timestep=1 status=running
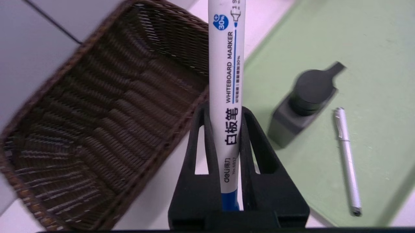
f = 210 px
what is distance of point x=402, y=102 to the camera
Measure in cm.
28 cm.
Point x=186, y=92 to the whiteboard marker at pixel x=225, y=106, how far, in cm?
20 cm.
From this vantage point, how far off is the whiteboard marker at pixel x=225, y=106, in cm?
15 cm.
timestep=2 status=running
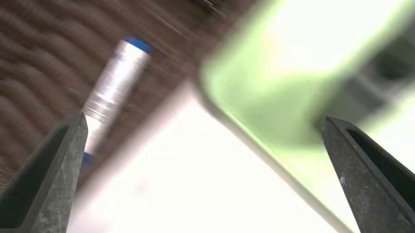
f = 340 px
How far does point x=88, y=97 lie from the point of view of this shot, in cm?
30 cm.
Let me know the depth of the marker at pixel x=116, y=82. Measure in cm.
29 cm.
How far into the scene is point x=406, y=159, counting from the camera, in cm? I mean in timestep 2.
27 cm.
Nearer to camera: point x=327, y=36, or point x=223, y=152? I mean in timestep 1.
Point x=223, y=152.
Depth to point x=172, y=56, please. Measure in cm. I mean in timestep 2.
30 cm.
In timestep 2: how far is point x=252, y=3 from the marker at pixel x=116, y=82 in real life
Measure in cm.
14 cm.
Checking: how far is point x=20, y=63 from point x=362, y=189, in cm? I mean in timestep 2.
32 cm.
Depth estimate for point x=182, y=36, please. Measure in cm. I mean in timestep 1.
30 cm.
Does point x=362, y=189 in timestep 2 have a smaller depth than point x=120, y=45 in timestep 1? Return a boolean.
True
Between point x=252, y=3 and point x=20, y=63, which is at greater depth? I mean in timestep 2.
Point x=20, y=63.
